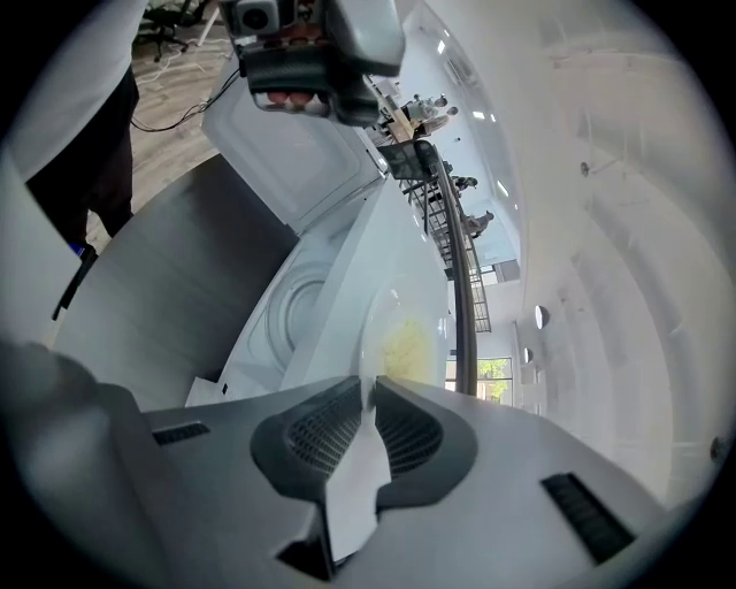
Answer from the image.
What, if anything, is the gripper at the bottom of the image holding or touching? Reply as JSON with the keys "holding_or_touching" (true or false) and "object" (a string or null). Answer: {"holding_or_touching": true, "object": "white plate with a yellow patch"}
Checking: how far is the plate near x=401, y=335 from my camera right now? Tell me briefly. Answer: Maybe 16.3 centimetres.
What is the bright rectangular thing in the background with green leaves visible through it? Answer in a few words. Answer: A window or glass door
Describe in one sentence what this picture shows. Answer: A fisheye view from a gripper shows its dark ribbed fingers holding a white plate with a yellow patch beside an open white appliance with a round recess inside, with another gripper-like device, a standing person and a bright room with people in the background.
